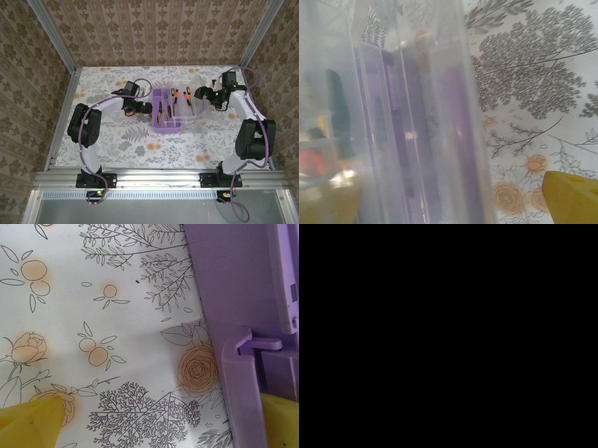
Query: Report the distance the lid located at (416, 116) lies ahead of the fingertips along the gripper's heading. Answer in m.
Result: 0.153 m.
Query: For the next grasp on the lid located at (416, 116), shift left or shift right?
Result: Left.
